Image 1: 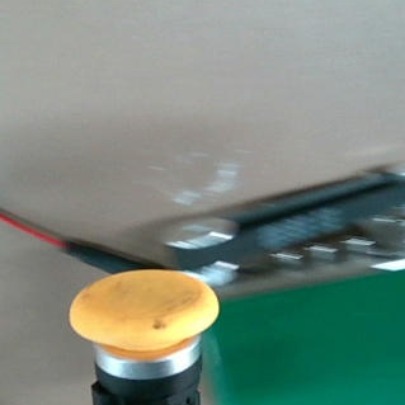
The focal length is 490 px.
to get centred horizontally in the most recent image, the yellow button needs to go right.
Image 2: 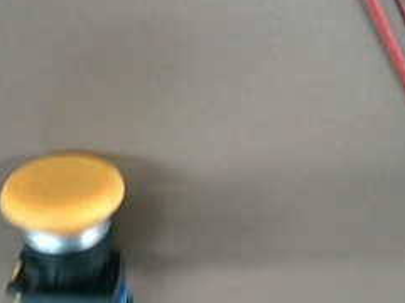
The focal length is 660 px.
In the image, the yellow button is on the left.
